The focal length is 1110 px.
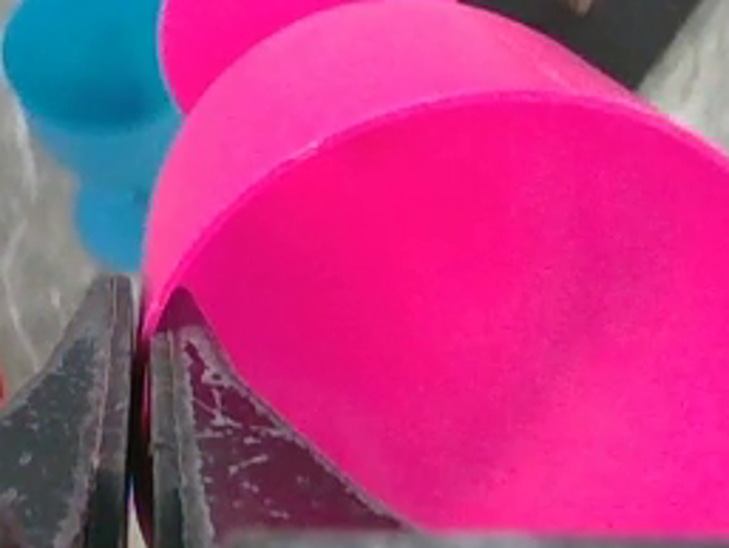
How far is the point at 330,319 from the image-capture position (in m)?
0.193

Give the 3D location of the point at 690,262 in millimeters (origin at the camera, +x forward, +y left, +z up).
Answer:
(162, -44, 2)

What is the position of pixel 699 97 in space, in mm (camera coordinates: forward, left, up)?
(630, -176, 96)

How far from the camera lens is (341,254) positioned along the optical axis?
0.192 m

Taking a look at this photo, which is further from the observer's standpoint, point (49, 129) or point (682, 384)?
point (49, 129)

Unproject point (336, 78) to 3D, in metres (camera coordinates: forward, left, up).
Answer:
(0.133, 0.003, 0.023)

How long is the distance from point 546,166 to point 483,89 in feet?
0.203

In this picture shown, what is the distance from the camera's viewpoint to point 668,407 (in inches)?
6.50

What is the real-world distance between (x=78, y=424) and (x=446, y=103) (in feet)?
0.170

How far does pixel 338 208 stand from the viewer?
0.190m

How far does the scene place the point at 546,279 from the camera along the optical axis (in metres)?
0.185

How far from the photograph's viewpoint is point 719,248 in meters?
0.156

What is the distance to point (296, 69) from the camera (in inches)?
5.62

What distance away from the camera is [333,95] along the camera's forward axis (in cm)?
12.8

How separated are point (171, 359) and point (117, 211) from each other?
0.479m

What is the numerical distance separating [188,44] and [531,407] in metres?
0.138

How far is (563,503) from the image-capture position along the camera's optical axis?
17.0 centimetres

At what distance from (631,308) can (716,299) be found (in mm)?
17

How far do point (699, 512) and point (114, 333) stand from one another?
0.270 feet
